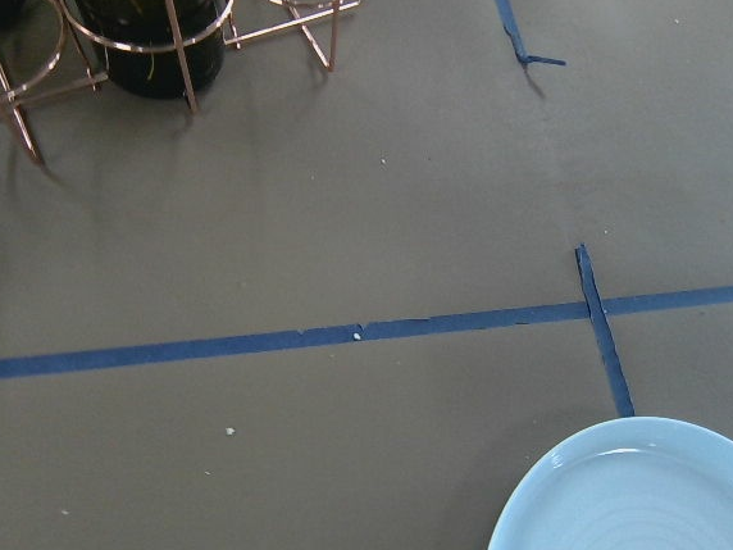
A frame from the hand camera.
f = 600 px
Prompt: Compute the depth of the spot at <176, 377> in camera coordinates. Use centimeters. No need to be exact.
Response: 29

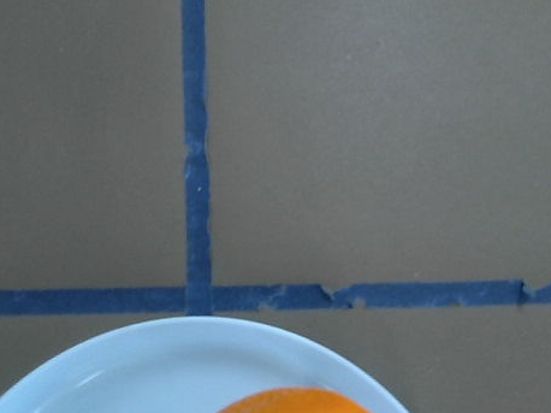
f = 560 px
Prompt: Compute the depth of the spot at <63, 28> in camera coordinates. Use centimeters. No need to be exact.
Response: 23

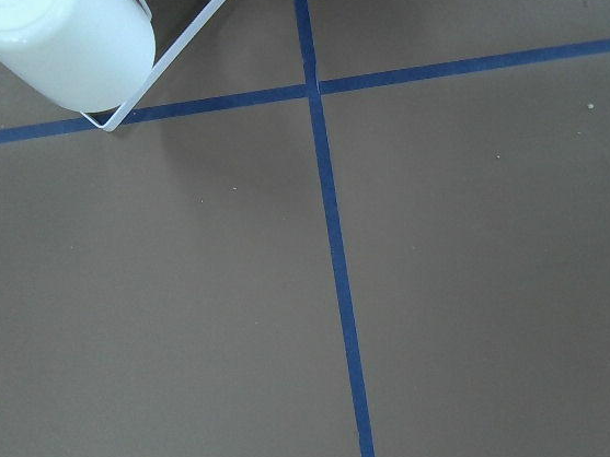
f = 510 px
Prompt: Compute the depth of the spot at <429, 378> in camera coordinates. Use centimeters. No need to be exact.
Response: 37

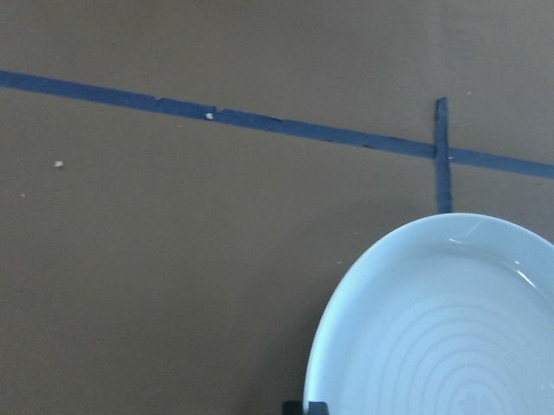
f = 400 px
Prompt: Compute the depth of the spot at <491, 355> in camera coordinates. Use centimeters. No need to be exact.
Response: 20

